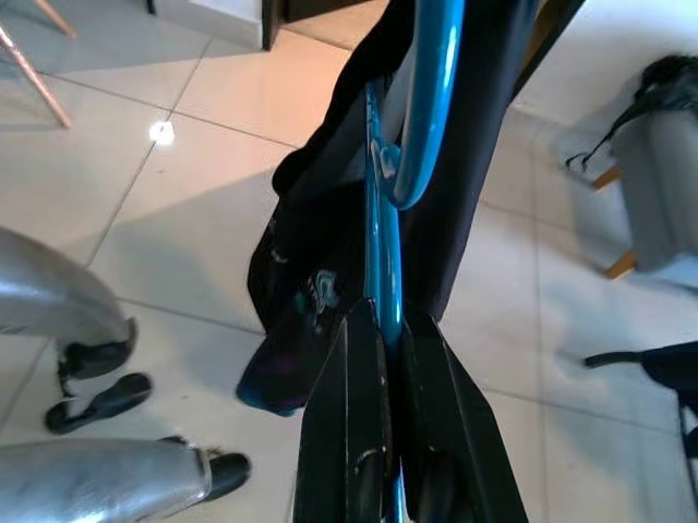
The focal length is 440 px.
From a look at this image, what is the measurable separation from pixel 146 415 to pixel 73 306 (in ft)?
1.50

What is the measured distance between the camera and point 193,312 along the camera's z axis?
0.94 meters

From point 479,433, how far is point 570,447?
108.4cm

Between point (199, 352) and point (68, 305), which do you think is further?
point (199, 352)

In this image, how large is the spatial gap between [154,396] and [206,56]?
910 millimetres

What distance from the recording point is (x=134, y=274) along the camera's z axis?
95.0cm

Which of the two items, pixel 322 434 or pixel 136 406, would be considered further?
pixel 136 406

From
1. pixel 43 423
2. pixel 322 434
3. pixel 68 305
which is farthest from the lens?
pixel 43 423

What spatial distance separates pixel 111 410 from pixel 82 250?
35.1 cm

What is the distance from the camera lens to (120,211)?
1001mm

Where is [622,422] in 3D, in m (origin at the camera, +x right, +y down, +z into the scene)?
(0.629, 0.384, 1.005)

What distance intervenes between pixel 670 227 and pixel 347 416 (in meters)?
1.16

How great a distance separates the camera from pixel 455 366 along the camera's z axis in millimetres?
78

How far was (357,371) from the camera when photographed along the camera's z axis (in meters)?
0.07

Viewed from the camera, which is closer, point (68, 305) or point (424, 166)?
point (424, 166)

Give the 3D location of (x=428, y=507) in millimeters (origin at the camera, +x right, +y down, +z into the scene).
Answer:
(12, 37, 64)

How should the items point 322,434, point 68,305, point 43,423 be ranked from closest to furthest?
point 322,434
point 68,305
point 43,423

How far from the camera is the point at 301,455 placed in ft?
0.22

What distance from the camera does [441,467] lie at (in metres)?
0.06

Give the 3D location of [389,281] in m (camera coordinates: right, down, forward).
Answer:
(0.009, 0.006, 0.091)

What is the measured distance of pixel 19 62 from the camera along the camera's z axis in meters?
0.92

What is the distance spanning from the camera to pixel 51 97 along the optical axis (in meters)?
1.02

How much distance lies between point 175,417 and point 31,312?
49.6 centimetres
